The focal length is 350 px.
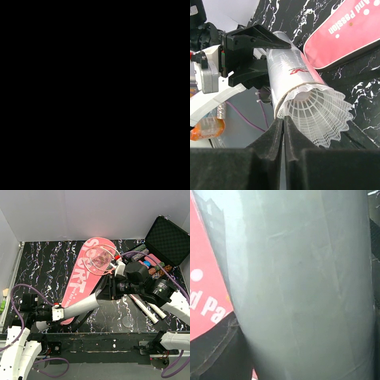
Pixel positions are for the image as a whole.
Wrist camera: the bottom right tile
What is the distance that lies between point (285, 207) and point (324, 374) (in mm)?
56

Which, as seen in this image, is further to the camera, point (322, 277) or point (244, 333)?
point (244, 333)

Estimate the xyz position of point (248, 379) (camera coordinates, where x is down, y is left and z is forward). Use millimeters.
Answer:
(36, 14, 136)

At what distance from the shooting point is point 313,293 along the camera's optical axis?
9.8 centimetres

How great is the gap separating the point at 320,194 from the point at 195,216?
0.265 meters

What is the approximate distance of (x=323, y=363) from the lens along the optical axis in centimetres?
11.0

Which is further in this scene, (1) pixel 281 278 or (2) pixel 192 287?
(2) pixel 192 287

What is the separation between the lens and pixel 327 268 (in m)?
0.096

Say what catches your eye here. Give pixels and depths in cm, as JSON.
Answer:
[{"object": "tube", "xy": [298, 238], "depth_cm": 9.1}]

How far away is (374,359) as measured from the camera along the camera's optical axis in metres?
0.125

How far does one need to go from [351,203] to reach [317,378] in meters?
0.056

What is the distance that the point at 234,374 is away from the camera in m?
0.114

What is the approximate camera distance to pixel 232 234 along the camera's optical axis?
0.093 metres

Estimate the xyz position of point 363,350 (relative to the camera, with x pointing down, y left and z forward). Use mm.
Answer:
(22, -27, 115)

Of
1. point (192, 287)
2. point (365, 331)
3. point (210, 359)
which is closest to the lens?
point (210, 359)

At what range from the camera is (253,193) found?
0.086m

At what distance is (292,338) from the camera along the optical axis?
0.105 metres

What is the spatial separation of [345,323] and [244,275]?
3.4cm
